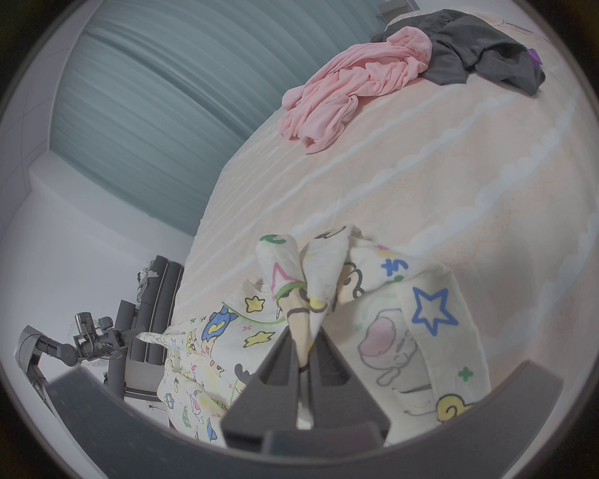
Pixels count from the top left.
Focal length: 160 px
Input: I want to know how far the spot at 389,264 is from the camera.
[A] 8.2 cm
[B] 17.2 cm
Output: A
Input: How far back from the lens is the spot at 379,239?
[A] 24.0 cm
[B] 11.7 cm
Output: B
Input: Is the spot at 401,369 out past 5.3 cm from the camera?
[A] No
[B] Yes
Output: B
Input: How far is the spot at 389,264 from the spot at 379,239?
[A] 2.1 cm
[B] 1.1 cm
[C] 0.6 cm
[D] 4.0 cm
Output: D
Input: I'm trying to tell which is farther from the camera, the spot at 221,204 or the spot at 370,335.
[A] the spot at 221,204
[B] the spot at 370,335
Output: A
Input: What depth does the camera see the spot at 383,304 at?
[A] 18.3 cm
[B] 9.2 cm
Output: B
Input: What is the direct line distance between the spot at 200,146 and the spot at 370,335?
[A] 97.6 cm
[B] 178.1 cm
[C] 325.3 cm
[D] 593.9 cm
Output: B
